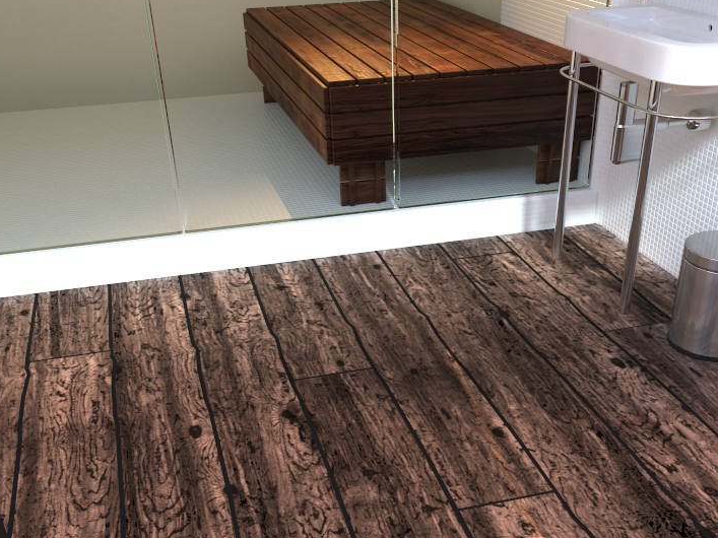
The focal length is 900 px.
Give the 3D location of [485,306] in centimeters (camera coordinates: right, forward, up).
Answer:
(36, 257, -11)

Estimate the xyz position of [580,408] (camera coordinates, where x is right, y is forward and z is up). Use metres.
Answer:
(0.51, 2.06, -0.32)

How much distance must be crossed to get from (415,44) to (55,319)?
1.32 m

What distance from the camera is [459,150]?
9.56 feet

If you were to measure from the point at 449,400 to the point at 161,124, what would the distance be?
3.90 feet

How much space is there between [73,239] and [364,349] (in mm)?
988

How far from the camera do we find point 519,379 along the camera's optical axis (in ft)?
7.19

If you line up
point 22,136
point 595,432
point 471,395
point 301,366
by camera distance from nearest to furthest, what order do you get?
1. point 595,432
2. point 471,395
3. point 301,366
4. point 22,136

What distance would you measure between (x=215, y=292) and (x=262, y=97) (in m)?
0.59

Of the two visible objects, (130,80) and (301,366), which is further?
(130,80)

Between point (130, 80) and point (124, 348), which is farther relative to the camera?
point (130, 80)

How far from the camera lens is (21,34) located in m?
2.45

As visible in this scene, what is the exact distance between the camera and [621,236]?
2.99m

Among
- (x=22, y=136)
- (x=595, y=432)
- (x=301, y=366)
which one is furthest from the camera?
(x=22, y=136)

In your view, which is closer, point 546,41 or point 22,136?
point 22,136

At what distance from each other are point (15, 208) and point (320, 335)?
976 mm

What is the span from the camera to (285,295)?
2670mm

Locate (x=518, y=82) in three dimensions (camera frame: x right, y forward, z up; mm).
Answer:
(501, 2866, 583)

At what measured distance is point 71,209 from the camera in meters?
2.68

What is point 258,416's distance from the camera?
208cm

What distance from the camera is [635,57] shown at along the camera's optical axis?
215 cm

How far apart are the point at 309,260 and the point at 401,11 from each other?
2.65ft

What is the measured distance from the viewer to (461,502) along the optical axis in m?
1.77
